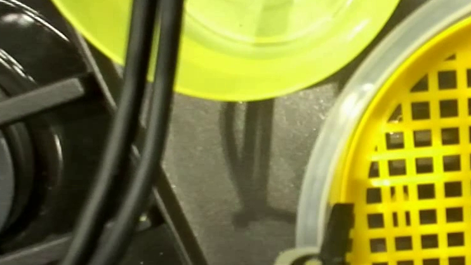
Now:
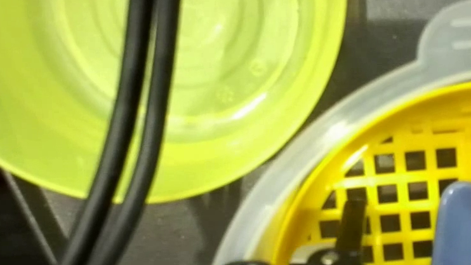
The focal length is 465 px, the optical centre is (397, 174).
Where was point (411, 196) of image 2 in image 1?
[467, 111]
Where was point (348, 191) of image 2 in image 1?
[413, 109]
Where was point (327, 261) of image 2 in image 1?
on the gripper
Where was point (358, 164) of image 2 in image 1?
[422, 82]
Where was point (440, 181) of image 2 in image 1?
out of view
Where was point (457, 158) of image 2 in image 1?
out of view
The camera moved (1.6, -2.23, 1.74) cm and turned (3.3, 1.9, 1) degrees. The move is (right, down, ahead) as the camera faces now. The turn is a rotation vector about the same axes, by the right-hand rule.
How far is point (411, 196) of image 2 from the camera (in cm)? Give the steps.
In image 1: (467, 111)
Lens distortion: small
Corrected for the turn = (467, 111) rotated by (-3.3, -1.9, -1) degrees = (450, 137)
Shift in y = 137 − 196 = -59 px
Pixels from centre = 137 − 174 = -37 px
Depth = (focal length × move down − pixels from centre × move ahead) ÷ shift = (465 × (-2.23) − (-37) × 1.74) ÷ (-59) = (-1036.95 − (-64.38)) ÷ (-59) = -972.57 ÷ (-59) = 16.5 cm
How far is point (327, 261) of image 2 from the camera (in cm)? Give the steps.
In image 1: it moves with the camera, so can't triangulate
Estimated depth ≈ 11.5 cm
